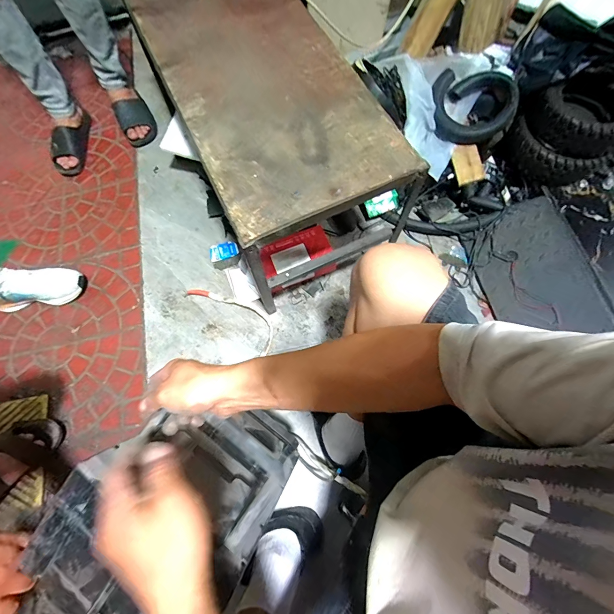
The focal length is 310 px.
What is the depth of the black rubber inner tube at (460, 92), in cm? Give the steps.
Endpoints: (433, 99), (519, 99)
True span ≈ 24.4 cm
Apparent span = 519 − 433 = 86 px
Distance = focal length × true span / apparent span = 310 × 24.4 / 86 = 88.0 cm
